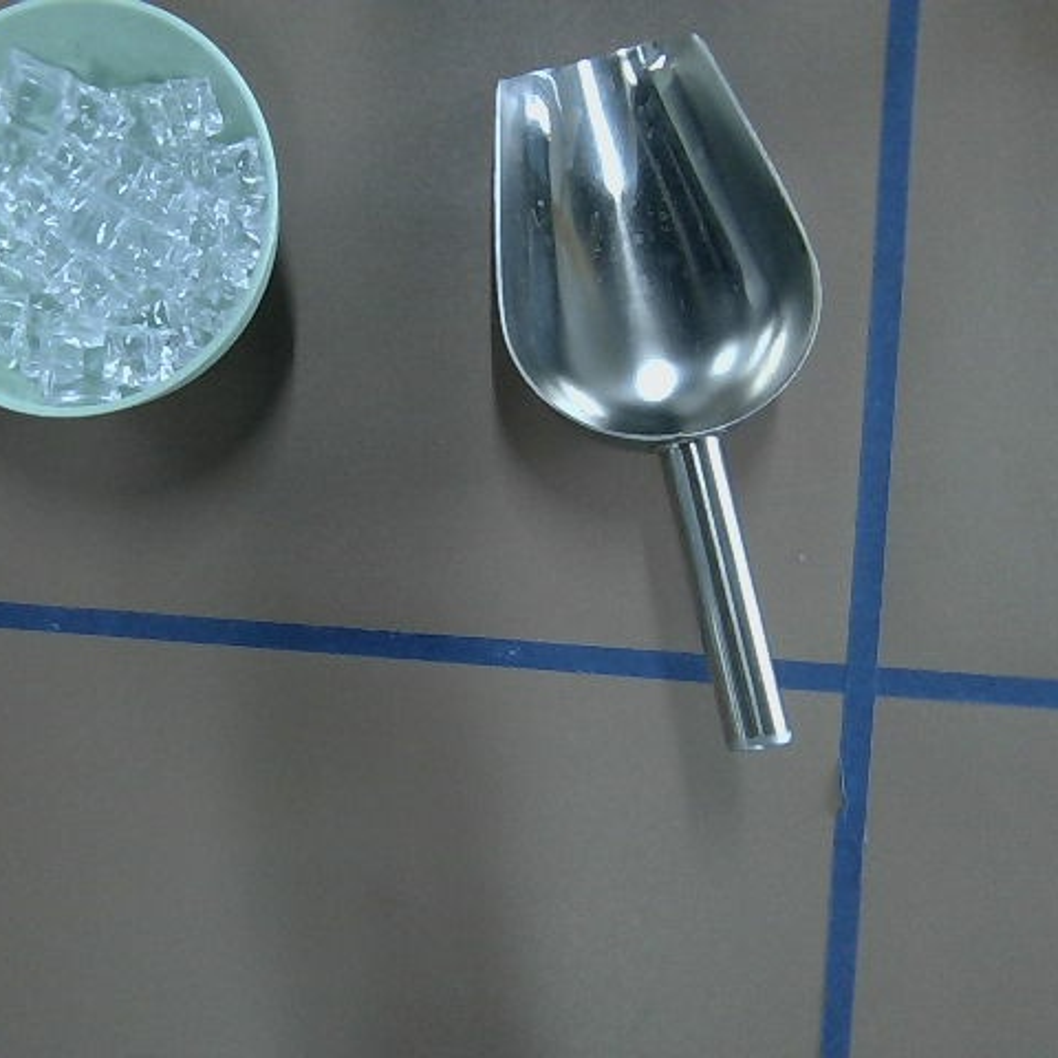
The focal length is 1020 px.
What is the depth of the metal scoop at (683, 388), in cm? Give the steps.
True span ≈ 23.2 cm
Edge pixels: (598, 57), (774, 742)
Span in pixels = √((774 - 598)² + (742 - 57)²) = 707 px
Depth = focal length × true span / span in pixels = 1020 × 23.2 / 707 = 33.5 cm
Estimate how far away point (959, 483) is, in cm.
34.6
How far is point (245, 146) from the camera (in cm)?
33.4
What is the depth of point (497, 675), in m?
0.362
